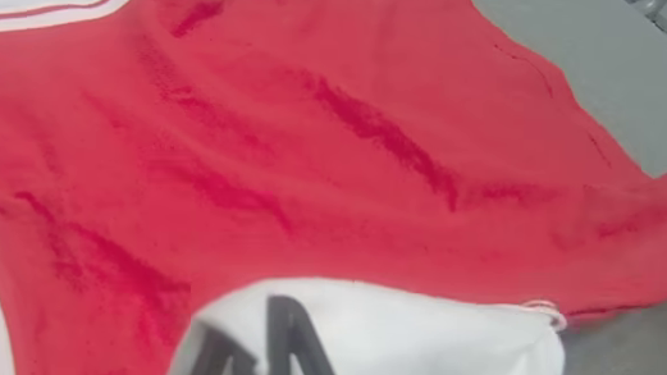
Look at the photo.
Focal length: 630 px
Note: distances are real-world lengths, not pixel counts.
The distance from the spot at pixel (439, 131) to the spot at pixel (625, 122) is 20.2 centimeters.
distance from the spot at pixel (369, 142) to the spot at pixel (502, 254) is roughly 9.1 centimeters
From the lens, the spot at pixel (369, 142) is about 35.0 centimeters away.
The depth at the spot at pixel (246, 106) is 32.7 centimeters.
